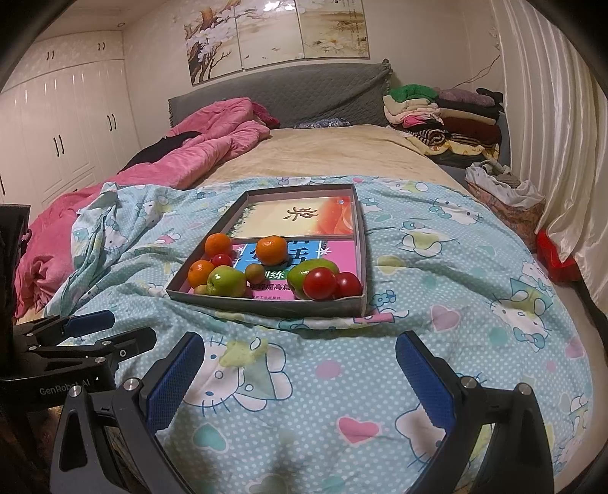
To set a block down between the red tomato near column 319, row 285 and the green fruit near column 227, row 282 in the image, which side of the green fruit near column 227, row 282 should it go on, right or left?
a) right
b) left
a
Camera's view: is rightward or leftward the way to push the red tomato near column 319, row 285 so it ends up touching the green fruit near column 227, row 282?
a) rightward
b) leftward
b
